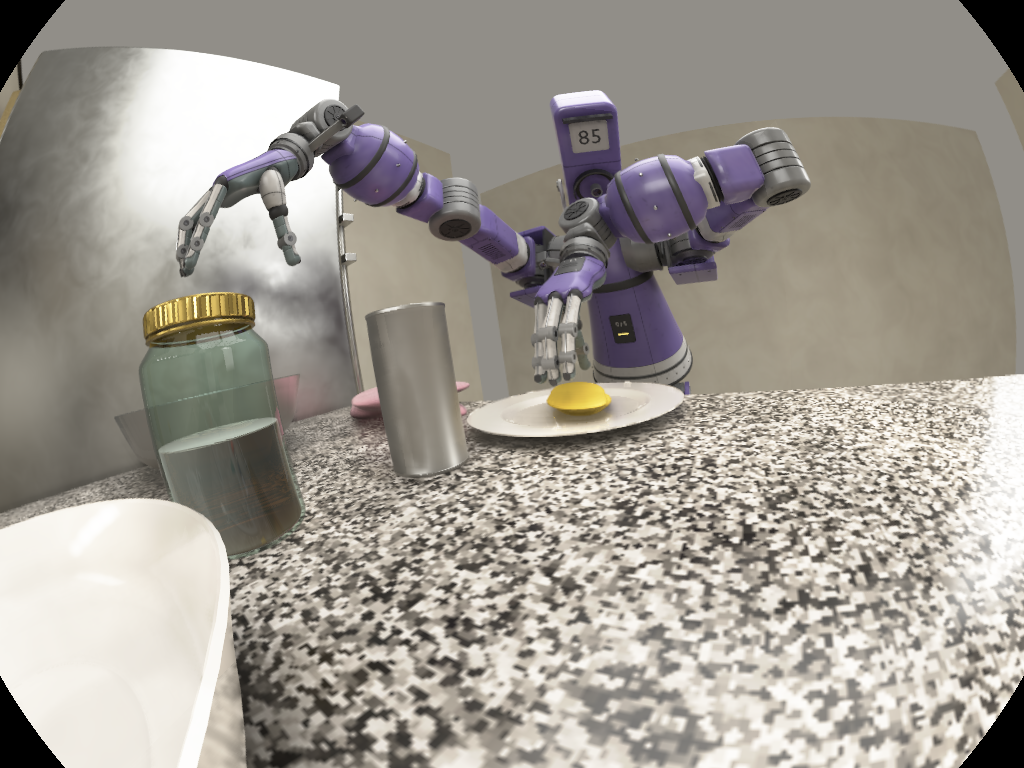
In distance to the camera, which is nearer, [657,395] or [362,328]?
[657,395]

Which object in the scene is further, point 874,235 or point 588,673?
point 874,235

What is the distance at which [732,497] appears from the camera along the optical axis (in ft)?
0.547

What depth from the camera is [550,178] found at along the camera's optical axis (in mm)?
3169

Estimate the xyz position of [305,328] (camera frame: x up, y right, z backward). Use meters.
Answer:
(0.125, -0.465, -0.701)

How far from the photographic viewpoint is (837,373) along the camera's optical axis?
2095 millimetres

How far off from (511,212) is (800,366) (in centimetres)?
318.0

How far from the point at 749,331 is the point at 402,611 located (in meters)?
3.174

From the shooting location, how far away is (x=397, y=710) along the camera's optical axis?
7.2 centimetres

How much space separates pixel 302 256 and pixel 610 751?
2.955 feet

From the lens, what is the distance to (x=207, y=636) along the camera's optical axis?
0.213ft

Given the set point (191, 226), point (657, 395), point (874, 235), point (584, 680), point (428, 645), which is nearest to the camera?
point (584, 680)

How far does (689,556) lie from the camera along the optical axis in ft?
0.425

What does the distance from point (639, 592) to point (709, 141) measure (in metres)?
3.525

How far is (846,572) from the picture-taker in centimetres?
8.1

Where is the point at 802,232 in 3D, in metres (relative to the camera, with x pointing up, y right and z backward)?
(1.249, 2.396, -2.048)

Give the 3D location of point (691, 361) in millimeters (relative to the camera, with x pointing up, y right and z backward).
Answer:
(60, 476, -859)

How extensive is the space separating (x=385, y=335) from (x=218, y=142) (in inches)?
30.09

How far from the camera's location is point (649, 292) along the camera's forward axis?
2.430 ft

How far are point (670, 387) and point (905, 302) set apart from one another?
3382 millimetres

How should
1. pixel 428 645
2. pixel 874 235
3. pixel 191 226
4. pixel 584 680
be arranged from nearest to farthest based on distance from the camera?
pixel 584 680
pixel 428 645
pixel 191 226
pixel 874 235

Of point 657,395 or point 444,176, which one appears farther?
point 444,176

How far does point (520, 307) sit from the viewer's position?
11.999 feet
